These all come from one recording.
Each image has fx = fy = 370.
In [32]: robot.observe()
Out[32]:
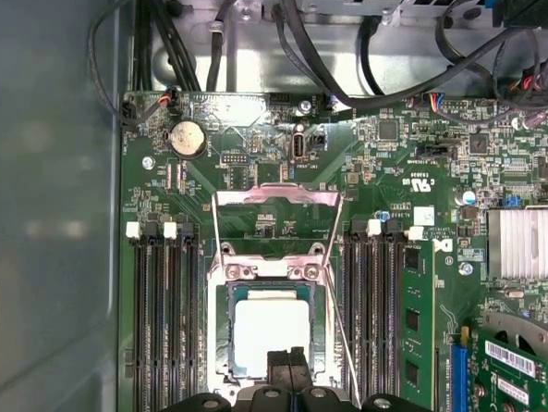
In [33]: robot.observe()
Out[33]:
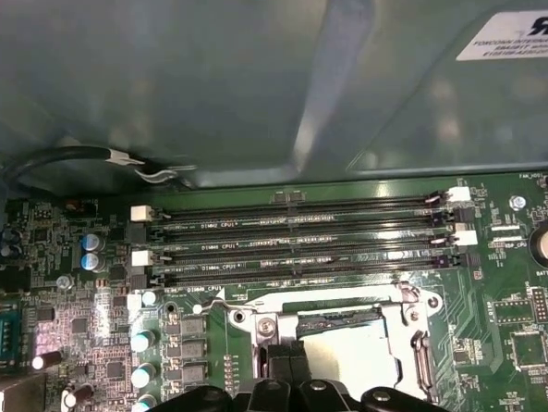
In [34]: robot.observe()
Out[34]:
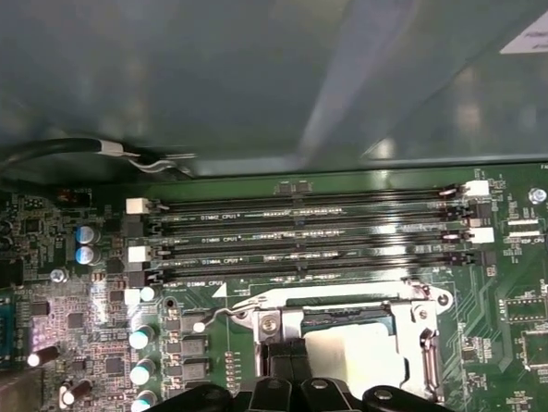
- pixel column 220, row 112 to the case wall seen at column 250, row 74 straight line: 24 mm.
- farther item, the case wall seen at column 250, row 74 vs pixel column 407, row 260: Pixel column 407, row 260.
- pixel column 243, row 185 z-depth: 172 mm.
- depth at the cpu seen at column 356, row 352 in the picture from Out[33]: 164 mm.
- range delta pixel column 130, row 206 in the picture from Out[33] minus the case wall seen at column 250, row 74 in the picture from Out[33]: 85 mm.
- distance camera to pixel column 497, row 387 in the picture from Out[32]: 188 mm.
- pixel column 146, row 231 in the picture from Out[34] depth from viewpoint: 153 mm.
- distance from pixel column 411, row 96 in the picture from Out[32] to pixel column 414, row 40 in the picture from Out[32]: 47 mm.
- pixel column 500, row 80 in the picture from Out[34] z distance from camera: 91 mm.
